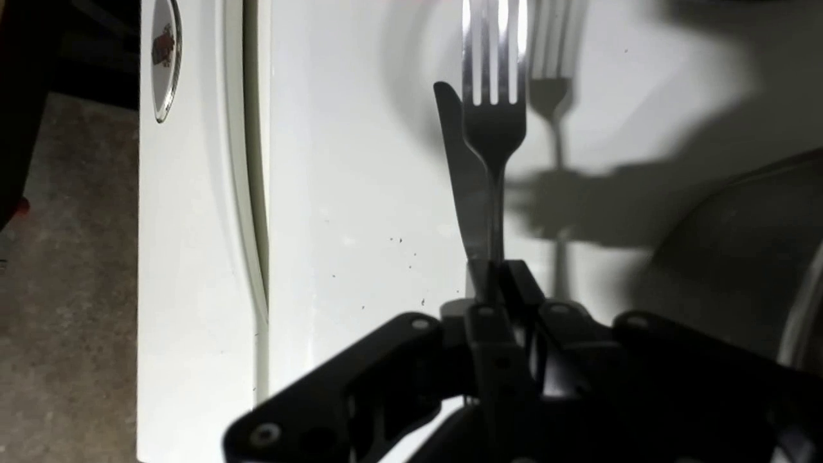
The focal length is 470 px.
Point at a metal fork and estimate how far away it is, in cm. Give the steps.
Position in the image: (492, 111)
Edge pixels: (463, 134), (524, 134)
Apparent span = 524 − 463 = 61 px
True span ≈ 2.3 cm
Distance from the camera = focal length × true span ÷ apparent span = 470 × 2.3 ÷ 61 = 17.7 cm
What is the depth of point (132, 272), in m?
1.251
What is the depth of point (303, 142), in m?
0.252
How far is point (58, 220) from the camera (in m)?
1.265
